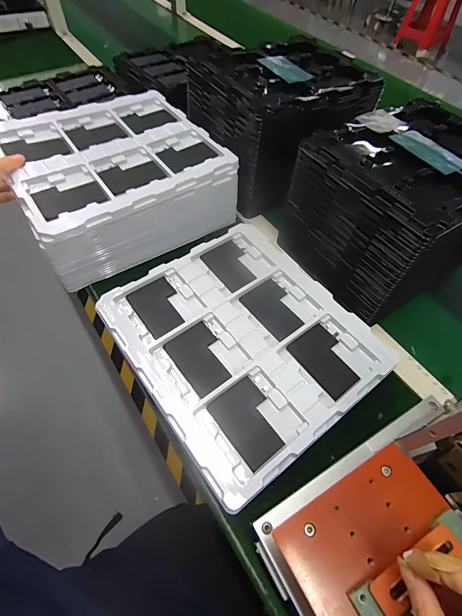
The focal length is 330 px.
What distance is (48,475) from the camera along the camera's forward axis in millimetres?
1099

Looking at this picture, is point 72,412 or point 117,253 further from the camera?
point 72,412

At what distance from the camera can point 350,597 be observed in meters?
0.241

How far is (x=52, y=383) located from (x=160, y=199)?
0.985 metres

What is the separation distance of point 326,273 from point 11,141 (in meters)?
0.540

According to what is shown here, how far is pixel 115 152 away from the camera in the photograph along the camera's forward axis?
1.742ft

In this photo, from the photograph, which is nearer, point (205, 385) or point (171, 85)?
point (205, 385)

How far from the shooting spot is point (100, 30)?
5.205ft

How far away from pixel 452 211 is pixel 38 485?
133.0cm

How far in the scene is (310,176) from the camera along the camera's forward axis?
0.448 metres

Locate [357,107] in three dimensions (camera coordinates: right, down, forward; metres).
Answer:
(0.214, -0.340, 0.554)

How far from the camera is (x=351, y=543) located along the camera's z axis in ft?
0.856

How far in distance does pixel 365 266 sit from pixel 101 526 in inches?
45.80

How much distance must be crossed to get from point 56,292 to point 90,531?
80.3 cm

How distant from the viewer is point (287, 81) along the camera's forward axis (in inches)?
20.95

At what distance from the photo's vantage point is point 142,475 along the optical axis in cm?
113.8

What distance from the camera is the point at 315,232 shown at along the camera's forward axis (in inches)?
19.10

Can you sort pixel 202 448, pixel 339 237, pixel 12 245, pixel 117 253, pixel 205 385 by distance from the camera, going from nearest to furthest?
pixel 202 448
pixel 205 385
pixel 339 237
pixel 117 253
pixel 12 245

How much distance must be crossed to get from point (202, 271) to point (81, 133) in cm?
33.6

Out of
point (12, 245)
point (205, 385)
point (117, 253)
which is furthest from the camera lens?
point (12, 245)

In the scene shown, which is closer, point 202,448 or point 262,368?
point 202,448

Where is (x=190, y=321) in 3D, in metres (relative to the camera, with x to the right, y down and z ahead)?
(-0.056, 0.018, 0.446)

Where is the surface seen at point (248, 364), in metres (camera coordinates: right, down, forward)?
(0.023, 0.071, 0.414)
